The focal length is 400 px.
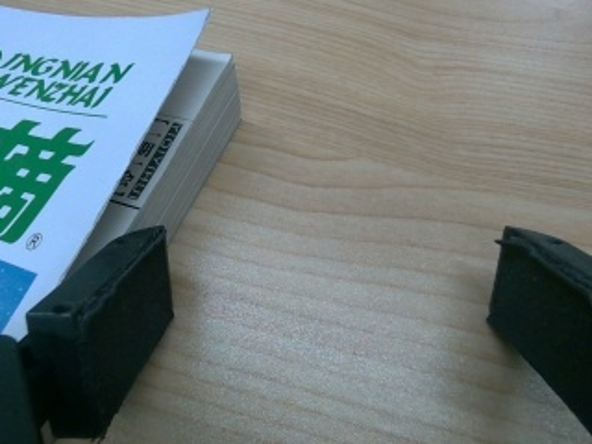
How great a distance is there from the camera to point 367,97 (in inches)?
5.38

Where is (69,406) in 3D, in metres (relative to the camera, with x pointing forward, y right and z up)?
(0.063, -0.036, -0.029)

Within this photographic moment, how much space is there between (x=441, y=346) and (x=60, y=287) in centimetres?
8.3

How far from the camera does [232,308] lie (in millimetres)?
102

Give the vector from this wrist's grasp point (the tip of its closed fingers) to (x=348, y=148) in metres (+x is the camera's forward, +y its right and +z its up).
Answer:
(0.014, 0.007, 0.031)

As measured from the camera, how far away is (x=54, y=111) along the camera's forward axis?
0.101 meters

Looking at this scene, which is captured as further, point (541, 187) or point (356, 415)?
point (541, 187)

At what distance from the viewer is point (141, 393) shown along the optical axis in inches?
3.65

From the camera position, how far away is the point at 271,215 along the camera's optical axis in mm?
115

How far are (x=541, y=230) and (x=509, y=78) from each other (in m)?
0.060

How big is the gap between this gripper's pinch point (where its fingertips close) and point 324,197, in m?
0.017

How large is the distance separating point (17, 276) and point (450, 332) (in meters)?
0.098

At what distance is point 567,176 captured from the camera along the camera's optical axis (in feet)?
0.397

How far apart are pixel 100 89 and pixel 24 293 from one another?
5.2cm

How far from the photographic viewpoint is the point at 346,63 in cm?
14.4

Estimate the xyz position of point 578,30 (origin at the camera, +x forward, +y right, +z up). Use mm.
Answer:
(153, 108, 73)

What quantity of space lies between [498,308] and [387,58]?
0.097 m

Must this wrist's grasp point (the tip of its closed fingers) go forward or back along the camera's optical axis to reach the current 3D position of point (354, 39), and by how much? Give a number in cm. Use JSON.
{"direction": "forward", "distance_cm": 3.8}

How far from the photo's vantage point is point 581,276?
0.067 meters

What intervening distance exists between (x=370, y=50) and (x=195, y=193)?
8.5cm

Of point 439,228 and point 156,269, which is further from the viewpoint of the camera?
point 439,228

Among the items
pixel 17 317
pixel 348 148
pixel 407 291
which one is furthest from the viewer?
pixel 348 148

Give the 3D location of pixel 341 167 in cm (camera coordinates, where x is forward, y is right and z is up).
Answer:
(12.3, 1.4, 1.7)

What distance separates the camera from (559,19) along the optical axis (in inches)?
6.13

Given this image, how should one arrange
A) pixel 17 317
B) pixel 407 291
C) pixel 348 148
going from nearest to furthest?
pixel 17 317 → pixel 407 291 → pixel 348 148

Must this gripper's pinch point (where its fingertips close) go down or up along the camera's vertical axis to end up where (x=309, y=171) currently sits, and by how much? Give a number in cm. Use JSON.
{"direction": "up", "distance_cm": 2.4}

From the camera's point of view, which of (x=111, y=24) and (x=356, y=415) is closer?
(x=356, y=415)
